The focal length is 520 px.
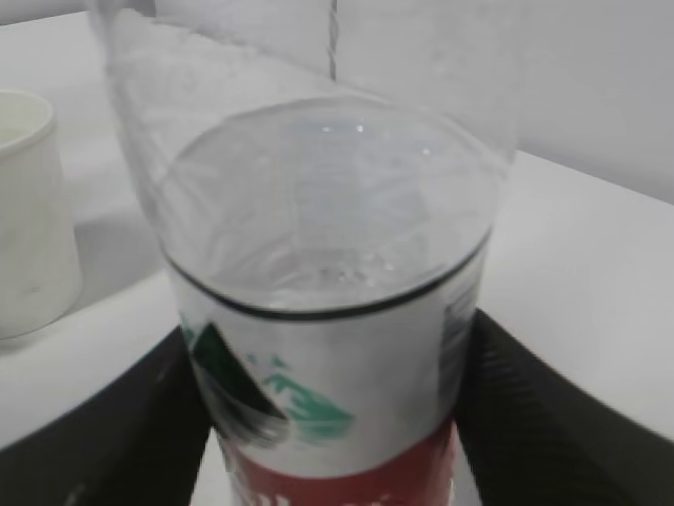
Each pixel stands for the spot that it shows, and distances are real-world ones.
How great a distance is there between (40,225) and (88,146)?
0.437 feet

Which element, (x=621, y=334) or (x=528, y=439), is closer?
(x=528, y=439)

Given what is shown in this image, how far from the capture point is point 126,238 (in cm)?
26.9

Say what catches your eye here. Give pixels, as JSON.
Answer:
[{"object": "bottle", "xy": [328, 349]}]

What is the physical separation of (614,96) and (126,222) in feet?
0.93

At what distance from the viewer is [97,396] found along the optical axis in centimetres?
8.3

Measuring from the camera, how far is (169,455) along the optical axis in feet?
0.29

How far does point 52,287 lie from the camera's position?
23.5 cm

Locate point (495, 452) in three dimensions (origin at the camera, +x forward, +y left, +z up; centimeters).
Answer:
(9.5, -2.8, -4.0)

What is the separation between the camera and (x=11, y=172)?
0.750 ft

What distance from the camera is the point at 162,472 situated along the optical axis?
0.09m

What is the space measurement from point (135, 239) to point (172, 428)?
0.20 metres

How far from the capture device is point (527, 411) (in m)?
0.08

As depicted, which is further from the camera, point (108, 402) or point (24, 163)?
point (24, 163)

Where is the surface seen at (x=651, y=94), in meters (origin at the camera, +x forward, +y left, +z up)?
(0.286, -0.171, 0.076)

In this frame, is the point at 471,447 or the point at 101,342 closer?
the point at 471,447

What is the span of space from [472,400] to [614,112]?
0.854 feet

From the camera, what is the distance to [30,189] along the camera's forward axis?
234 millimetres
